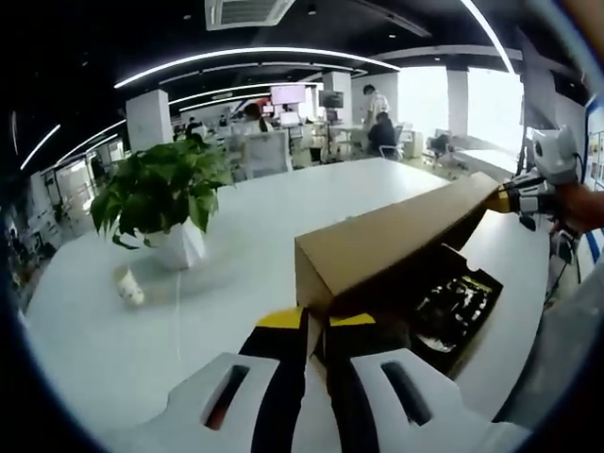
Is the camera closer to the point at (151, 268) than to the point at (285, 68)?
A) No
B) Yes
B) Yes
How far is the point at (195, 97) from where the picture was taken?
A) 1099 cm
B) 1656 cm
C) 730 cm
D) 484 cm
D) 484 cm
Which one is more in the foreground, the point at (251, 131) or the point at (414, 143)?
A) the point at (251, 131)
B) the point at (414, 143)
A) the point at (251, 131)
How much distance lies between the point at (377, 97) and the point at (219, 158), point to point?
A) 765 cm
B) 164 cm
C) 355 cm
C) 355 cm
